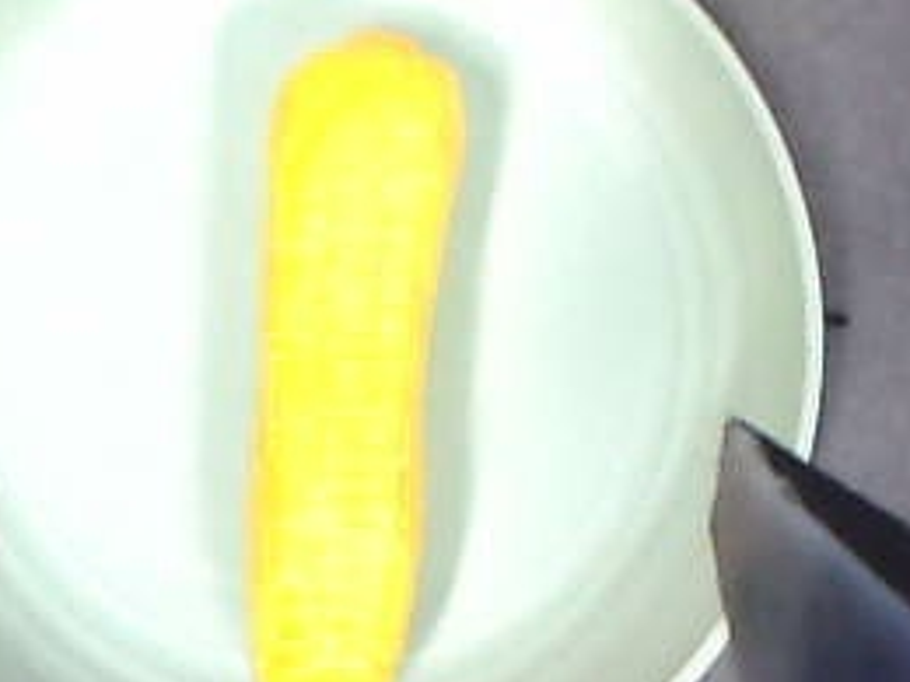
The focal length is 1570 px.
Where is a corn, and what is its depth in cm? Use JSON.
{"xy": [369, 127], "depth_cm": 30.5}
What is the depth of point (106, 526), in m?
0.326
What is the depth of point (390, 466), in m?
0.295
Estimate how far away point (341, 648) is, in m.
0.291
